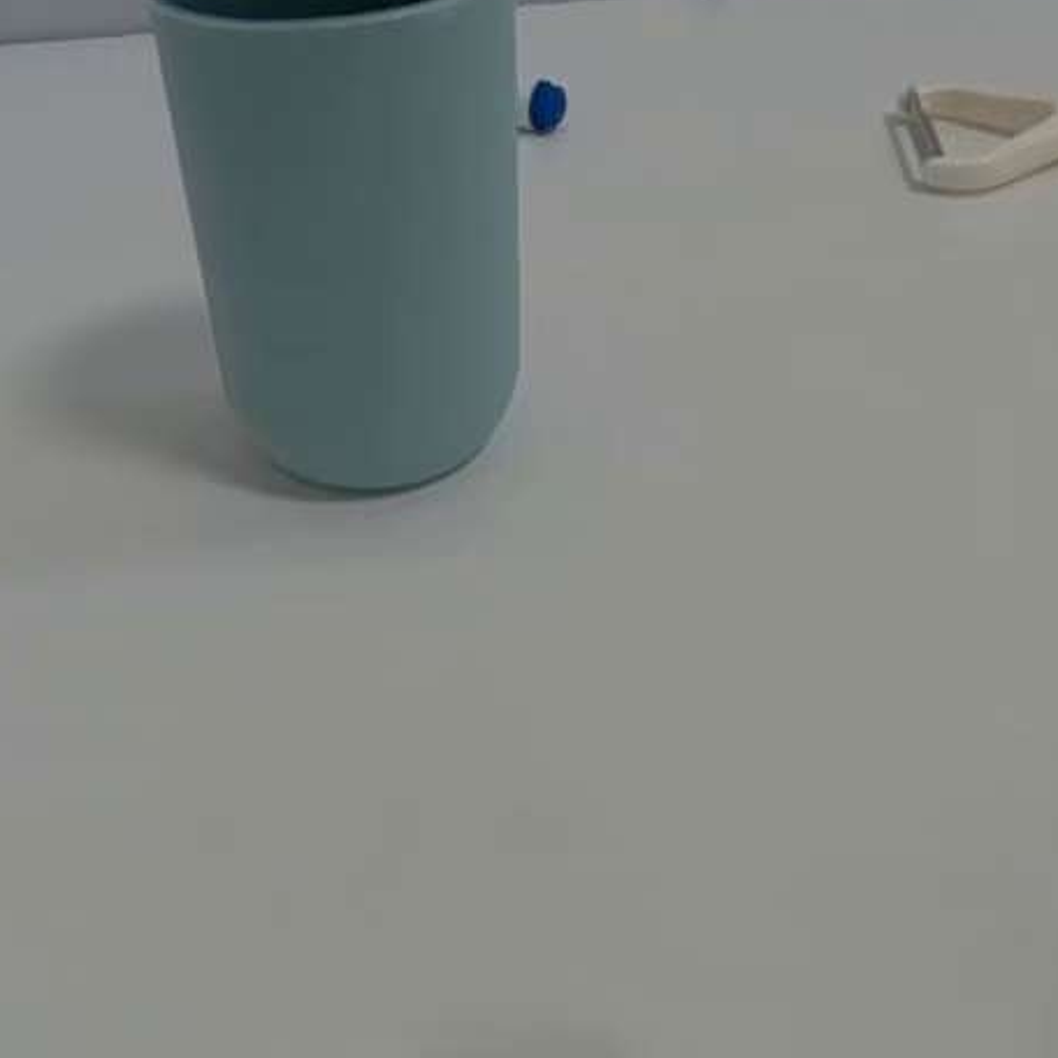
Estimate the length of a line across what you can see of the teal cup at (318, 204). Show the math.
Actual size ≈ 6.7 cm
Endpoints: (189, 206), (517, 201)
Size in the image = √((517 − 189)² + (206 − 201)²) = 328 px
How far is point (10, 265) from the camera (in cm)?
44.8
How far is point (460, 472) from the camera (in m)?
0.343
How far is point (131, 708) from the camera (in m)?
0.289
